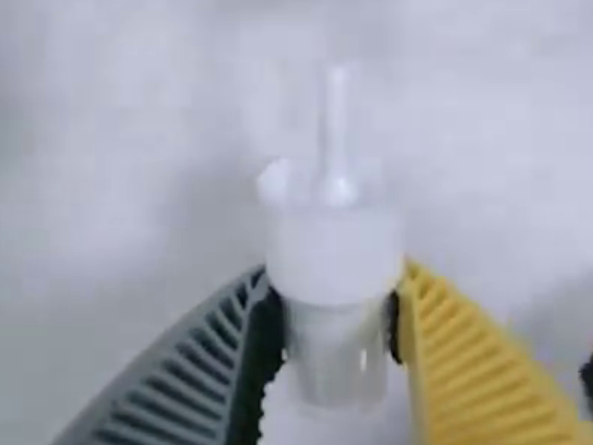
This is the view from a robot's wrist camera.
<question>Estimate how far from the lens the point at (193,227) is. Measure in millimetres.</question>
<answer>161 mm</answer>
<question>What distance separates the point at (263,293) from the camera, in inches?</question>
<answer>4.7 in</answer>
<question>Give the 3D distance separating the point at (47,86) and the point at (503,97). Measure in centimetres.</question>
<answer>9.6 cm</answer>
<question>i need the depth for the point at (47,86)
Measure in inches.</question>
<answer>5.7 in</answer>
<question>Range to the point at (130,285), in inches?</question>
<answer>6.6 in</answer>
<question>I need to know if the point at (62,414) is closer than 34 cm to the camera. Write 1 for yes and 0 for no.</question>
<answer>1</answer>
